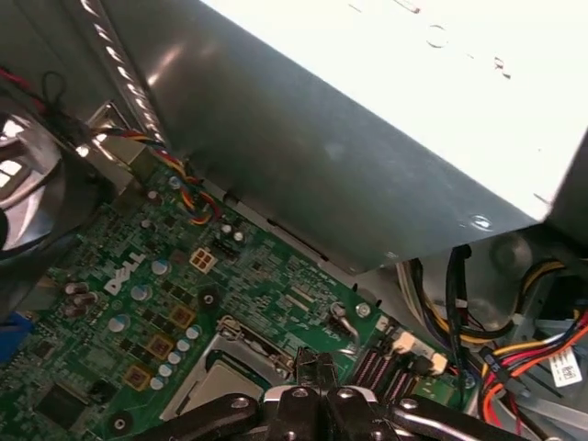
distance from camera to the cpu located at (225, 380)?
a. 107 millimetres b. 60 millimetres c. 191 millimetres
c
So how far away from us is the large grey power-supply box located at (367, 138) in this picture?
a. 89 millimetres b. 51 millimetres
a
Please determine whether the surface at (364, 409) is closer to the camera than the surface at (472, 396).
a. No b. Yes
b
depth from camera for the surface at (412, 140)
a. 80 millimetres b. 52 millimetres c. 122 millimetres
a
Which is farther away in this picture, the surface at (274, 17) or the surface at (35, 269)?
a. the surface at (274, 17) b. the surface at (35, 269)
b
